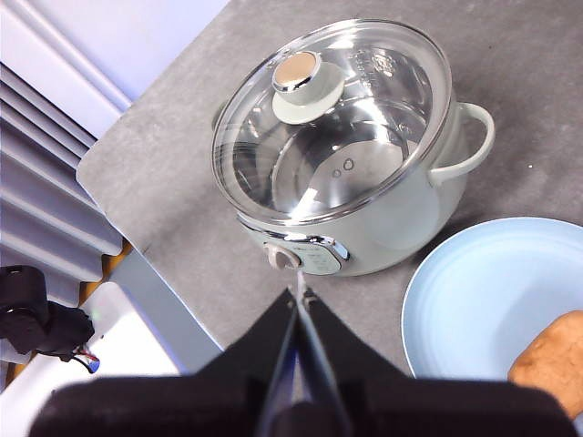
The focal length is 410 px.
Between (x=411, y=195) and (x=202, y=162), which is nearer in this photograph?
(x=411, y=195)

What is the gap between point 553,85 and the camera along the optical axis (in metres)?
0.458

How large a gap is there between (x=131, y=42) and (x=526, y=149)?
1168mm

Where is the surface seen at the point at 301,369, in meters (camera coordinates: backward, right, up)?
(-0.117, 0.001, -0.043)

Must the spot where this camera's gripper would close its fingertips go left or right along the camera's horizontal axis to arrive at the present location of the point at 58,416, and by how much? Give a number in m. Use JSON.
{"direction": "left", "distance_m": 0.030}

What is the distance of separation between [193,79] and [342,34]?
428 mm

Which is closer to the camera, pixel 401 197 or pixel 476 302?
pixel 401 197

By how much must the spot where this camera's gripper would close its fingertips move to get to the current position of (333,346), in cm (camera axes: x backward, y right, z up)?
(4.3, 0.8, -0.3)

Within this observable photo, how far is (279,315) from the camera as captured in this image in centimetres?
10.6

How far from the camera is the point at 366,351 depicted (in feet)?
0.294

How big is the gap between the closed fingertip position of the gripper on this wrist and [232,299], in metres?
0.379

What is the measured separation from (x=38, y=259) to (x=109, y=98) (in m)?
0.595

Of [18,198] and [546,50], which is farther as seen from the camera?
[18,198]

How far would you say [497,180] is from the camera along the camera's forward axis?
0.432 metres

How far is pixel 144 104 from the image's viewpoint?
0.804 metres

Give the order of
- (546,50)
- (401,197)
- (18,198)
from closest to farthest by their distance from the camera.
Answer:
(401,197) < (546,50) < (18,198)

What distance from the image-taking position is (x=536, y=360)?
0.970 feet

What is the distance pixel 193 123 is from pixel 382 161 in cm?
37.4

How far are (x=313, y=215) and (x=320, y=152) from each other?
18.0 centimetres

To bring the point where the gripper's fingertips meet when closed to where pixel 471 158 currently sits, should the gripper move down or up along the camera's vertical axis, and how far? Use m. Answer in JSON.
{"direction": "up", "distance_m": 0.071}

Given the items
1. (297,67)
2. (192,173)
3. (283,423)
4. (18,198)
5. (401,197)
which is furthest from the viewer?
(18,198)

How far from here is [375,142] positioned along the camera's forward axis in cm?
48.7

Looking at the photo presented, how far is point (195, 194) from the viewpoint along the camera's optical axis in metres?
0.615

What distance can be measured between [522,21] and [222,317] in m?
0.524

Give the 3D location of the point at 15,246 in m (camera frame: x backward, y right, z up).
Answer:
(-1.324, -0.908, -0.093)

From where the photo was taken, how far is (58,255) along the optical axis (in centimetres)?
143.3

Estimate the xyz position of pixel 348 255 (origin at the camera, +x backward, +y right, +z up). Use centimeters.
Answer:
(-37.2, 4.5, -3.5)
